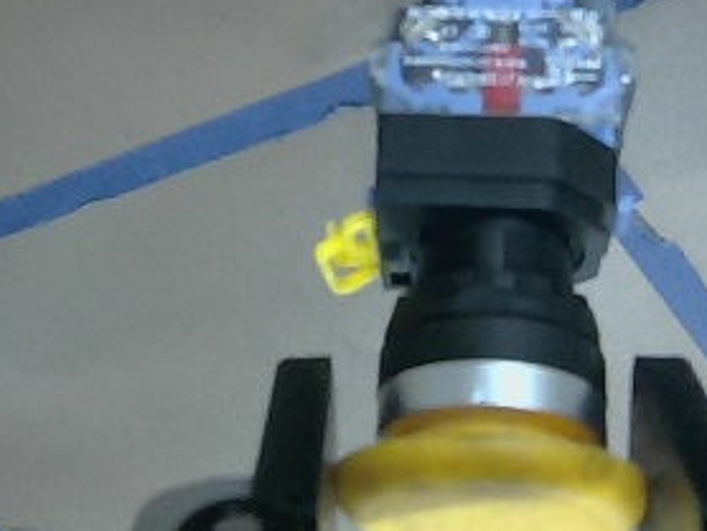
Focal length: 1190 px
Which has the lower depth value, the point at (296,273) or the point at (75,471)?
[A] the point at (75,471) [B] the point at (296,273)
[B]
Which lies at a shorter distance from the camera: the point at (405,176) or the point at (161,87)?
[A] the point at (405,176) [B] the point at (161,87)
[A]
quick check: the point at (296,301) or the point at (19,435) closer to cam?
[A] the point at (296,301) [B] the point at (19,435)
[A]
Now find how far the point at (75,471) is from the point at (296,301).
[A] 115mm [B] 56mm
[A]
